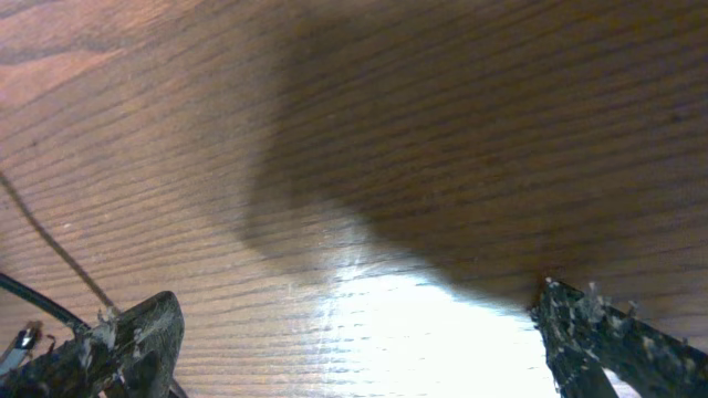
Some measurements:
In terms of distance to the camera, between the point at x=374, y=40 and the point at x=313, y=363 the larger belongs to the point at x=313, y=363.
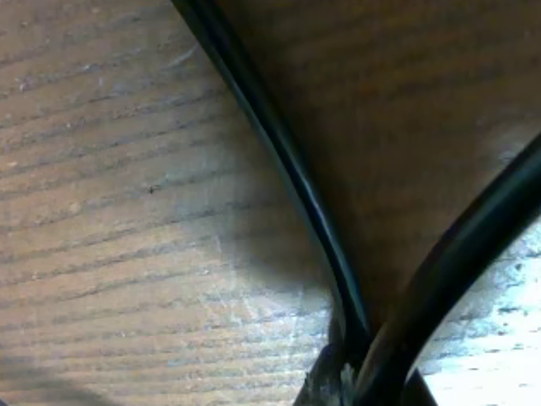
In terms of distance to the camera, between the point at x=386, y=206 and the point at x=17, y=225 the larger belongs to the point at x=17, y=225.
